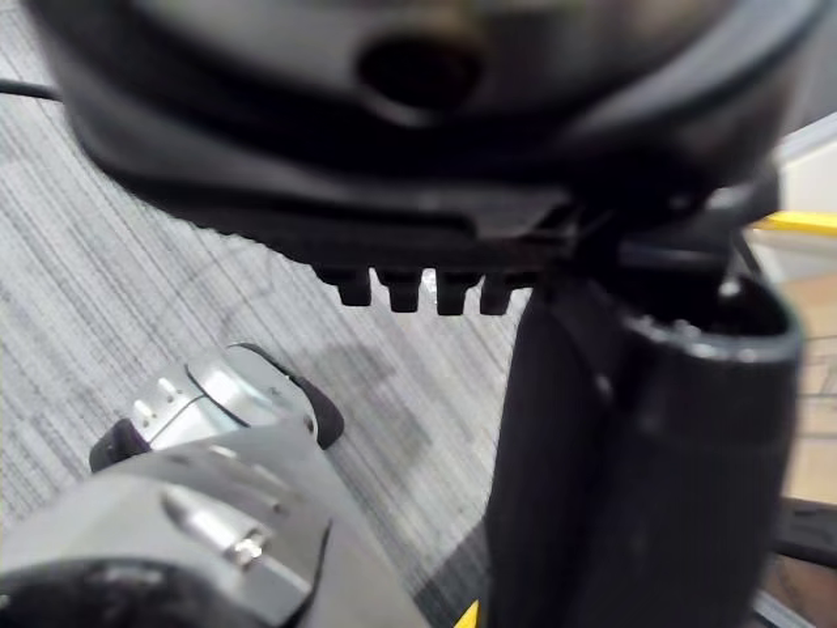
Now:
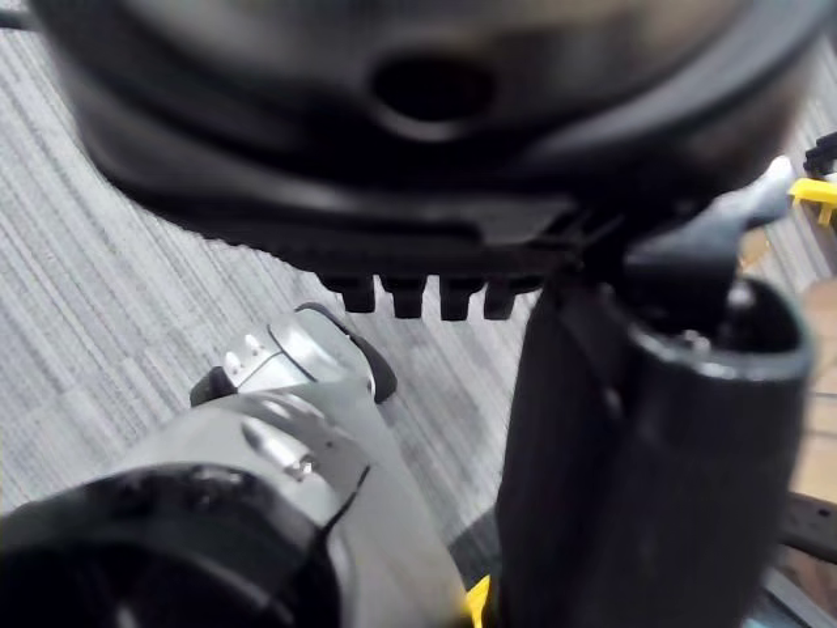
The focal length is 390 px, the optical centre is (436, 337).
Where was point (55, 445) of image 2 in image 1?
out of view
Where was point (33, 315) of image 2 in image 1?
out of view
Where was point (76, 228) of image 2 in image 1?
out of view
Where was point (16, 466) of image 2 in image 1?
out of view
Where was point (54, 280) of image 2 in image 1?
out of view
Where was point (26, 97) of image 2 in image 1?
out of view
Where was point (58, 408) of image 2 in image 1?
out of view
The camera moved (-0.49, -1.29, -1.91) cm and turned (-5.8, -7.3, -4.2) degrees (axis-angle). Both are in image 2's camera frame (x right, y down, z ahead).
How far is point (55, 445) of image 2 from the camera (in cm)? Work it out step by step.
Same point in image 1: out of view, so can't triangulate
Depth ≈ 51.3 cm
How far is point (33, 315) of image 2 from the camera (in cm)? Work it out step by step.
Same point in image 1: out of view, so can't triangulate
Depth ≈ 49.7 cm
